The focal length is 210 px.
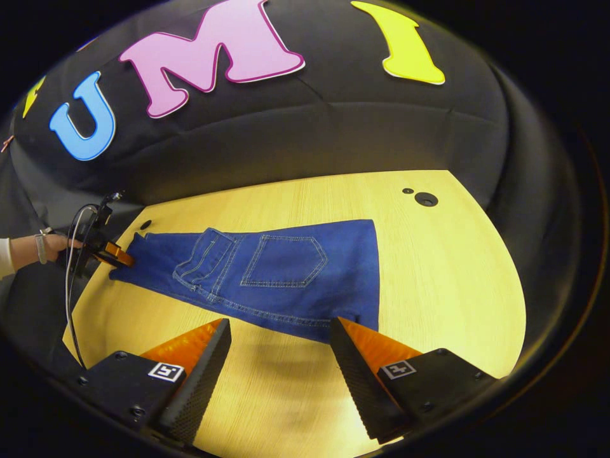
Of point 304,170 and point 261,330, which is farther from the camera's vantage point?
point 304,170

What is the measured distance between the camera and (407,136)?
1.342 ft

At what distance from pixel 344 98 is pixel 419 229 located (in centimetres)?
33.6

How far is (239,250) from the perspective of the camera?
376mm

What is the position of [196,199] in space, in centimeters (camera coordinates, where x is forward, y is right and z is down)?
(58.0, -34.5, -11.2)

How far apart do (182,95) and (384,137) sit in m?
0.47

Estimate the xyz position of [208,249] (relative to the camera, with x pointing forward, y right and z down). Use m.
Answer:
(0.380, -0.196, 0.046)

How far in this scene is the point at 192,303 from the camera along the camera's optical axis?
0.29m

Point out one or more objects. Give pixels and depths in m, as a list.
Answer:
- table (437,266): 0.286 m
- jeans (272,273): 0.327 m

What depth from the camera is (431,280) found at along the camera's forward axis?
0.27 m

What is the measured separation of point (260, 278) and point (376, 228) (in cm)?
24.0

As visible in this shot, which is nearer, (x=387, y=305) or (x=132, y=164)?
(x=387, y=305)

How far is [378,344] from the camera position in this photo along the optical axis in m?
0.10

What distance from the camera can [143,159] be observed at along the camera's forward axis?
1.342 feet

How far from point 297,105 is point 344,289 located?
0.40 meters

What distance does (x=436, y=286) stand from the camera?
26.1 centimetres

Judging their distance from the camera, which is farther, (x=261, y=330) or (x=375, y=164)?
(x=375, y=164)

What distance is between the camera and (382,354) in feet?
0.28
